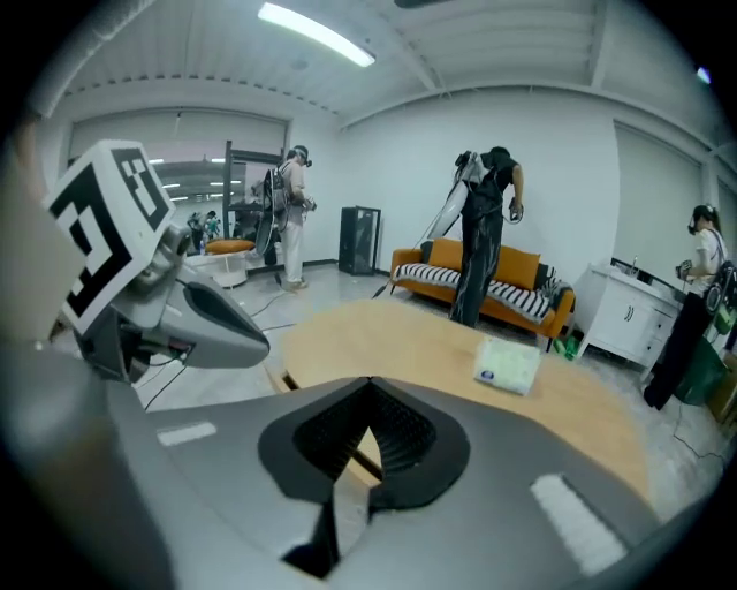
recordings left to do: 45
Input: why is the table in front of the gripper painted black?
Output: it isn't black, the table has a light wood-coloured top.
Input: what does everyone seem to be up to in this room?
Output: people wearing headsets and backpacks seem to be using hand-held grippers to record tasks around a mock living space.
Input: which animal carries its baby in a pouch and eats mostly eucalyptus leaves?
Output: a koala
Input: Estimate the distance from the camera to the person seen at [485, 219]. Give it in m. Answer in JSON.
Output: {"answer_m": 0.88}
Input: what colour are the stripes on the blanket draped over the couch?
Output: black and white
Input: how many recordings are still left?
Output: 45 recordings
